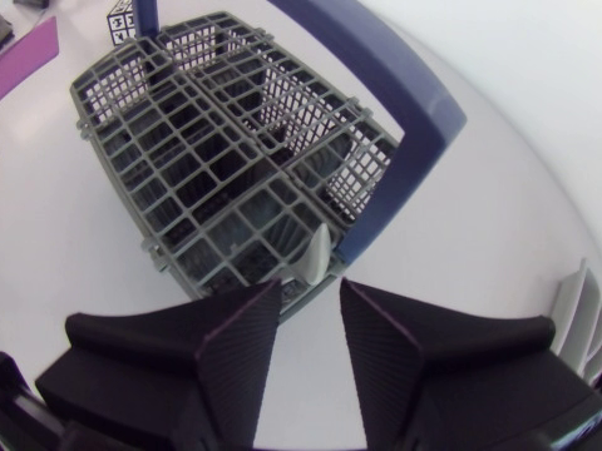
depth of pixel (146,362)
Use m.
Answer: about 0.040 m
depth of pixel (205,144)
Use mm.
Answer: about 144 mm
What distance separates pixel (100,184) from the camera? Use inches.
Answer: about 9.5 in
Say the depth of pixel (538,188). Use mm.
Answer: about 371 mm
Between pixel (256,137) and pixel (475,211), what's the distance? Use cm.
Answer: about 30.2 cm
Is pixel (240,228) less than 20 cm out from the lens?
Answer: yep
